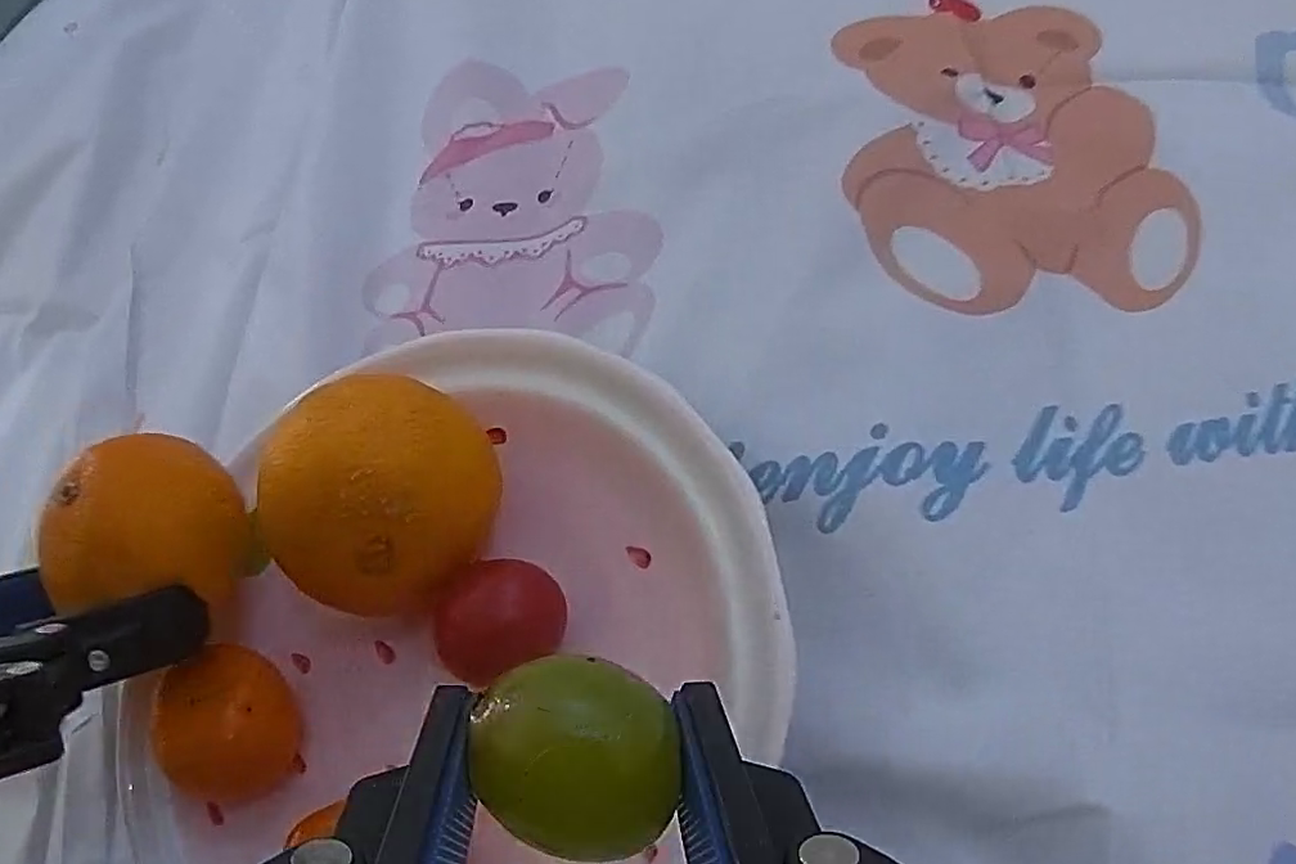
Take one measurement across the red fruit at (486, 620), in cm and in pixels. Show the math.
Physical size ≈ 3.4 cm
Edge pixels: (436, 645), (559, 585)
Size in pixels = √((559 - 436)² + (645 - 585)²) = 137 px
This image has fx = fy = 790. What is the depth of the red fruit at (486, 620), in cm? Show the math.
Distance from the camera = focal length × physical size / size in pixels = 790 × 3.4 / 137 = 19.6 cm
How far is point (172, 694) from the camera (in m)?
0.196
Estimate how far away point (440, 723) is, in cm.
10.7
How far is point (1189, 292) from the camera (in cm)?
15.0
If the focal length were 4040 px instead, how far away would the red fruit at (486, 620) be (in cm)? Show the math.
Distance from the camera = focal length × physical size / size in pixels = 4040 × 3.4 / 137 = 100.3 cm
